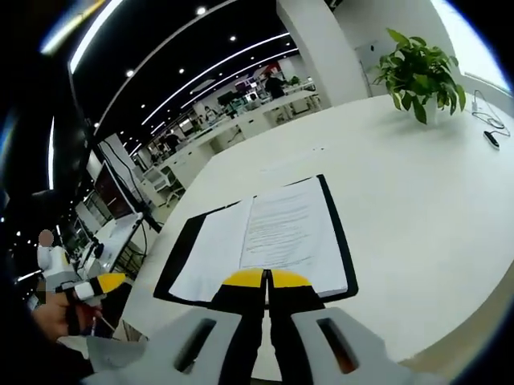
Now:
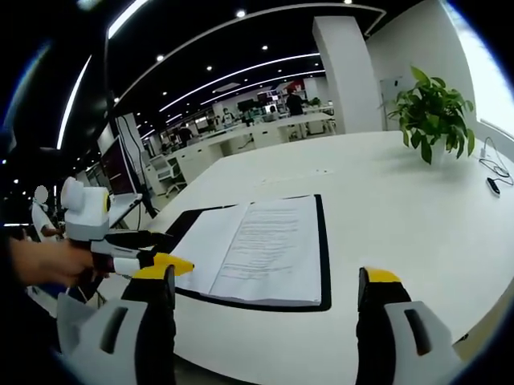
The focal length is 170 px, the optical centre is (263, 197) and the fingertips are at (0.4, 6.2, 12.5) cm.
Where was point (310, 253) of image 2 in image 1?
[326, 238]
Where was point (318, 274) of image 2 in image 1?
[339, 259]
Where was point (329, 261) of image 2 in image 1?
[347, 243]
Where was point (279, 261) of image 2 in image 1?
[297, 253]
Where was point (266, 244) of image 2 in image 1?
[279, 237]
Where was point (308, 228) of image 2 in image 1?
[319, 212]
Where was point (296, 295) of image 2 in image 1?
[321, 287]
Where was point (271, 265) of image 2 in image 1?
[289, 259]
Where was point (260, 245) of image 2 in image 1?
[274, 239]
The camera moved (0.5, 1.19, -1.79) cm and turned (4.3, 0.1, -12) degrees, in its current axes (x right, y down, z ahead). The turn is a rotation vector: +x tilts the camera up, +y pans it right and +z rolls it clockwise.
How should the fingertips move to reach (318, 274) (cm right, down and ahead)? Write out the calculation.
Match in image 1: (339, 259)
Lens distortion: significant, but it mostly cancels in the depth
With the camera's turn undone = (339, 259) rotated by (-4.3, -0.1, 12) degrees = (325, 289)
Disparity in y = 289 − 274 = 15 px
Pixels from centre = 289 − 197 = 92 px
Depth = (focal length × move down − pixels from centre × move ahead) ÷ disparity = (170 × 1.19 − 92 × (-1.79)) ÷ 15 = (202.3 − (-164.68)) ÷ 15 = 366.98 ÷ 15 = 24.5 cm
Right of the camera ≈ 8.9 cm
Down from the camera ≈ 12.6 cm
Offset = (right, down, depth) − fingertips = (8.9, 12.6, 24.5) − (0.4, 6.2, 12.5) = (8.5, 6.4, 12.0) cm
Between the fingers? no
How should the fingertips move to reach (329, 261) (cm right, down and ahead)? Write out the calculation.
Match in image 1: (347, 243)
Lens distortion: significant, but it mostly cancels in the depth
With the camera's turn undone = (347, 243) rotated by (-4.3, -0.1, 12) degrees = (336, 274)
Disparity in y = 274 − 261 = 13 px
Pixels from centre = 274 − 197 = 77 px
Depth = (focal length × move down − pixels from centre × move ahead) ÷ disparity = (170 × 1.19 − 77 × (-1.79)) ÷ 13 = (202.3 − (-137.83)) ÷ 13 = 340.13 ÷ 13 = 26.2 cm
Right of the camera ≈ 11.4 cm
Down from the camera ≈ 11.2 cm
Offset = (right, down, depth) − fingertips = (11.4, 11.2, 26.2) − (0.4, 6.2, 12.5) = (11.0, 5.0, 13.7) cm
Between the fingers? no
